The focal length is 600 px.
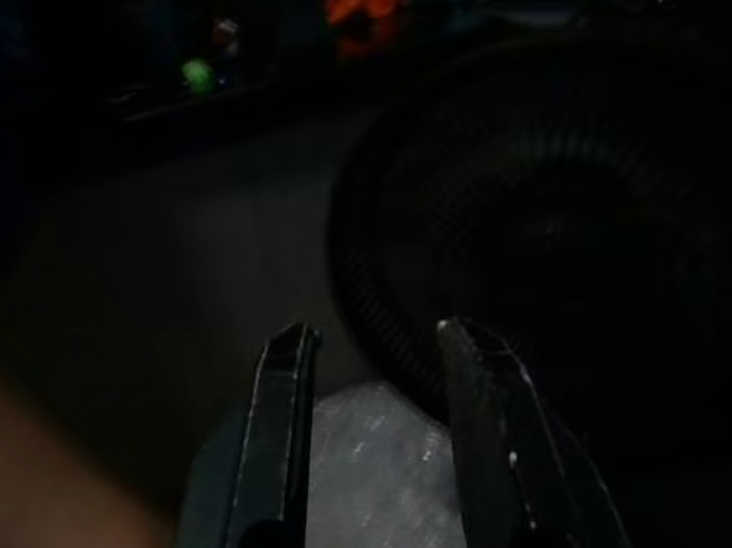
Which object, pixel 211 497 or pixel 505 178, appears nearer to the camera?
pixel 211 497

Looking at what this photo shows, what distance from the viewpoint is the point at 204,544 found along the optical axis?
6.5 cm

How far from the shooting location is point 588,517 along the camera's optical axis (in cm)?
6.8

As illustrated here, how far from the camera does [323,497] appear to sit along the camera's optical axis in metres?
0.62

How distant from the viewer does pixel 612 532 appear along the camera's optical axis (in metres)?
0.07

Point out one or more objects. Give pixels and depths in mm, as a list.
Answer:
- fan (552, 216): 401 mm
- pale bag (376, 509): 589 mm

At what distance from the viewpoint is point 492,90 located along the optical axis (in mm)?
381

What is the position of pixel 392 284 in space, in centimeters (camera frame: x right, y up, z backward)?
(2.0, -0.8, -45.7)

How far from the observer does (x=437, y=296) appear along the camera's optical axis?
1.475 ft

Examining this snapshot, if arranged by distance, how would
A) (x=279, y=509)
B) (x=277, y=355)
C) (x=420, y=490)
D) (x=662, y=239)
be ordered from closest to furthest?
(x=279, y=509) < (x=277, y=355) < (x=662, y=239) < (x=420, y=490)

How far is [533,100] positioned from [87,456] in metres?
0.33

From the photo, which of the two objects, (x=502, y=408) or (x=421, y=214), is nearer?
(x=502, y=408)

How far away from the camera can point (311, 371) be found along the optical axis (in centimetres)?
9.1

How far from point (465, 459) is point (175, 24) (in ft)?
2.87

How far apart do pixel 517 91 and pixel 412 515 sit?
40.5 centimetres

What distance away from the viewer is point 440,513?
0.58 m

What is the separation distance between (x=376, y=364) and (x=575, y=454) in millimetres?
425

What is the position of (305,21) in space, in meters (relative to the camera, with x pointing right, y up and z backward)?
(-0.065, 0.273, -0.639)
